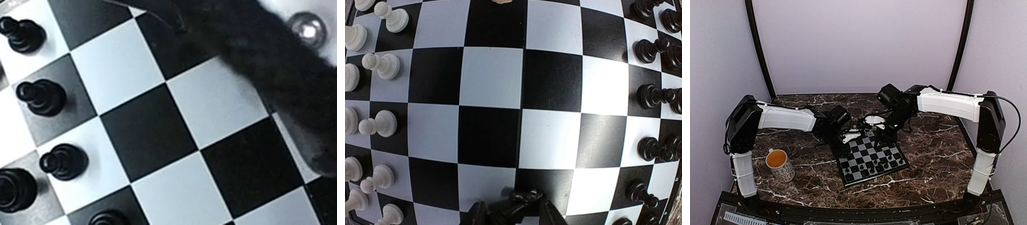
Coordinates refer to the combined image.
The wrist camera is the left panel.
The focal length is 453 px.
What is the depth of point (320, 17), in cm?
6.2
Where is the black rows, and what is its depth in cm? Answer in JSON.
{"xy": [46, 159], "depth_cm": 17.8}
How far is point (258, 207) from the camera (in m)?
0.18
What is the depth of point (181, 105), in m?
0.18
